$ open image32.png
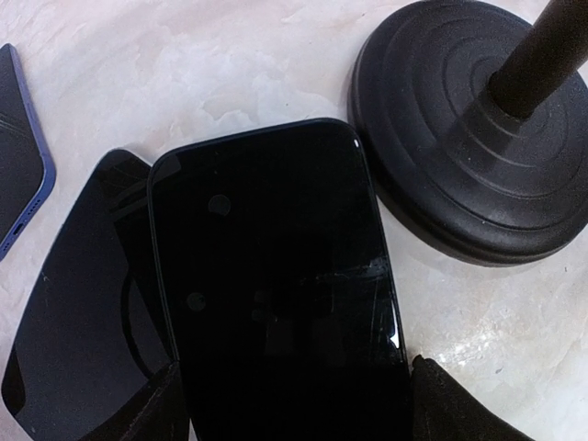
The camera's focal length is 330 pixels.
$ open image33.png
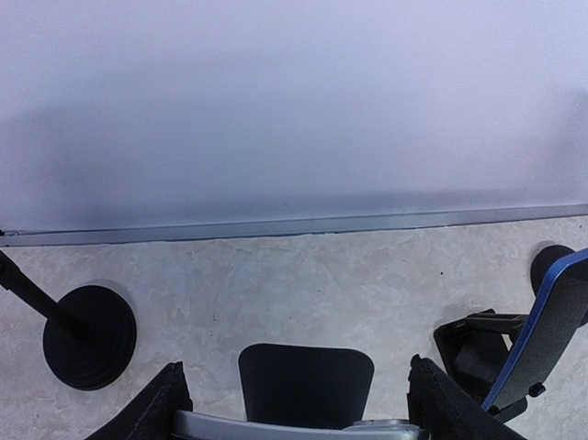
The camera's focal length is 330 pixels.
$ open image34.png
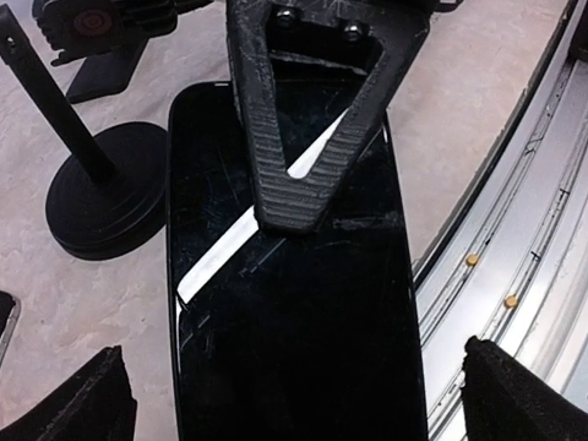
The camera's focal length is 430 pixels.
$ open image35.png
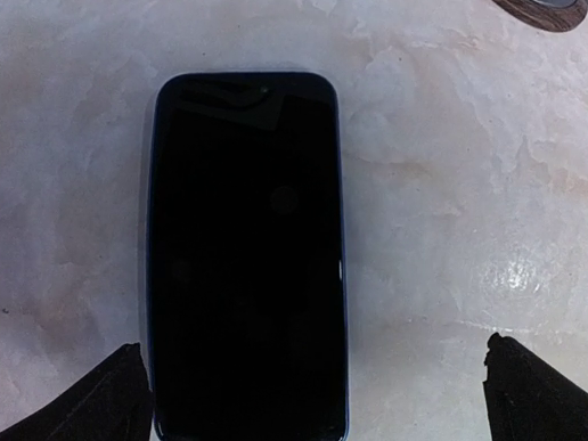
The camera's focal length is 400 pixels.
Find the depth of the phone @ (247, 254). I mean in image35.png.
I'd estimate 13.8 cm.
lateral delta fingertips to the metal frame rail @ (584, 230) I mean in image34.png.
Best guess: 15.8 cm right.
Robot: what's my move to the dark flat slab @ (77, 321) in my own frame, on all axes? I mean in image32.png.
8.4 cm left, 0.9 cm up and 1.2 cm forward in the gripper frame.
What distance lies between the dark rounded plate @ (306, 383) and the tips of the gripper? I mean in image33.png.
approx 5.7 cm
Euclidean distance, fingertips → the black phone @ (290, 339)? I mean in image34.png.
I'd put it at 1.4 cm.
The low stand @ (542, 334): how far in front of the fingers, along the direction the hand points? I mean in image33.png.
Estimated 4.3 cm.
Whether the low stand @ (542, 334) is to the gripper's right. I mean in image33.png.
Yes
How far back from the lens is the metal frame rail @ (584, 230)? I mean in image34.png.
The depth is 19.5 cm.
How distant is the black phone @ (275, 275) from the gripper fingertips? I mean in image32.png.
3.6 cm away.
